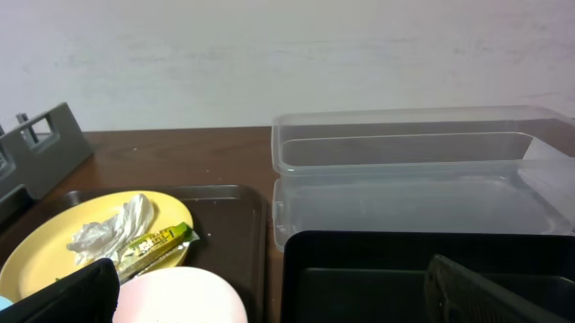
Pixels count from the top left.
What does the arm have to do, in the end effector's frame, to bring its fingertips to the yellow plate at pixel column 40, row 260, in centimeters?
The gripper should go 23.9 centimeters to the left, 15.1 centimeters down and 18.5 centimeters forward.

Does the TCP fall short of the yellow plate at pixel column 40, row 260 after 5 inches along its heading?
Yes.

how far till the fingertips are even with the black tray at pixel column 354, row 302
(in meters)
About 0.127 meters.

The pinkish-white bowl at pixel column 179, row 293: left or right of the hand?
Looks like left.

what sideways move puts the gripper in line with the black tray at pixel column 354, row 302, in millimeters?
From here, 77 millimeters to the right.

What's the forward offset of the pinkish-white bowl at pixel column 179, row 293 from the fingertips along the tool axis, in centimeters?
About 11.5 centimeters, forward only.

